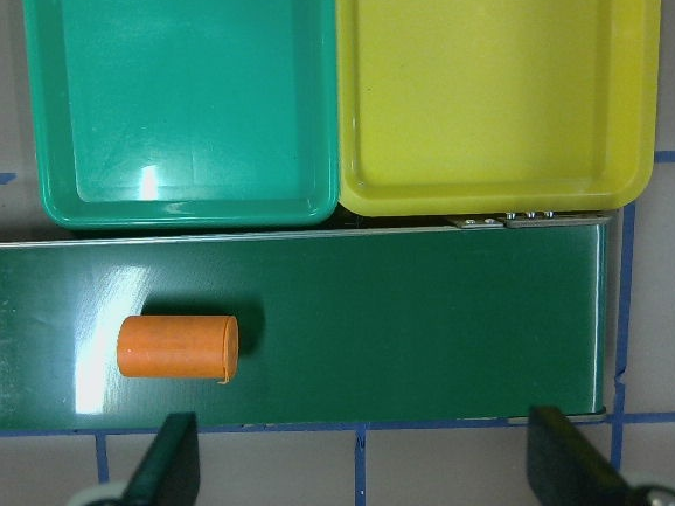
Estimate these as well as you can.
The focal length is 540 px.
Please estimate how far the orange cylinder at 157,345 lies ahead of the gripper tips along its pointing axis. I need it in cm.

About 23.6 centimetres

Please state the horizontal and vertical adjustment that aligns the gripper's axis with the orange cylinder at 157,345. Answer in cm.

Left by 13.2 centimetres, down by 5.7 centimetres

